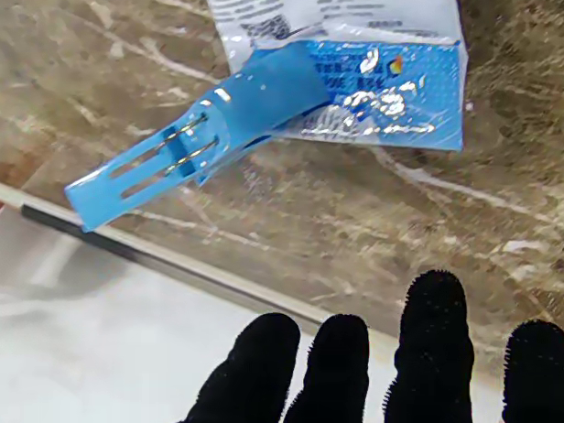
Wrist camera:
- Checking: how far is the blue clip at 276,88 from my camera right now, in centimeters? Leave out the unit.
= 21
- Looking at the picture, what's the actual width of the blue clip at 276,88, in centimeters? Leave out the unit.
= 3
